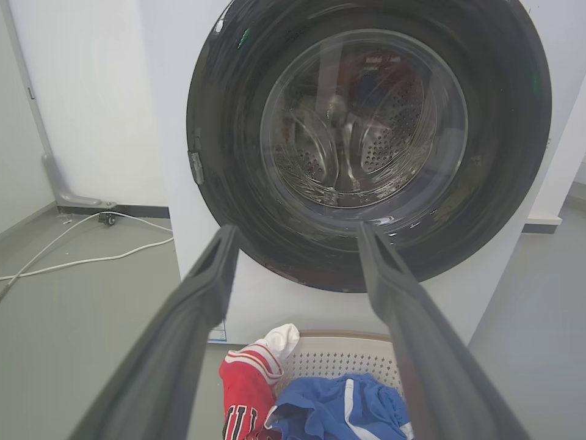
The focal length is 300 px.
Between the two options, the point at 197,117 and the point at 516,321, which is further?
the point at 516,321

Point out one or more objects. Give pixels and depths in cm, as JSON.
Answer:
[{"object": "door", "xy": [363, 121], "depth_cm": 45.8}]

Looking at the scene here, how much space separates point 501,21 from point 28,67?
51.24 inches

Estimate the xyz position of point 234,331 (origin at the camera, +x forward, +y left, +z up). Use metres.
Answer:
(0.648, 0.125, -0.236)

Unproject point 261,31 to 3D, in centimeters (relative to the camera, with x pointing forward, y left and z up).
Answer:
(35.3, 3.8, 22.6)

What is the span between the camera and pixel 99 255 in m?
1.002

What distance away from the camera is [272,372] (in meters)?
0.519

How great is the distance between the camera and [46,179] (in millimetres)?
1114

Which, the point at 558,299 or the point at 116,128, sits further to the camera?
the point at 116,128

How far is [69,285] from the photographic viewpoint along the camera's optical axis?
0.880m

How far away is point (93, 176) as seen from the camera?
3.746 ft

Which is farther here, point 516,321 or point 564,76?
point 516,321

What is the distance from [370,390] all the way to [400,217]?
0.308 m

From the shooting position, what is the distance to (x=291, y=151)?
485mm

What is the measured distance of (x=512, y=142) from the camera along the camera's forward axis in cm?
38.5

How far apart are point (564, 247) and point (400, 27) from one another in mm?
1218

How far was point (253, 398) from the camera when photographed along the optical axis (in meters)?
0.430

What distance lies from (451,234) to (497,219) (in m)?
0.070
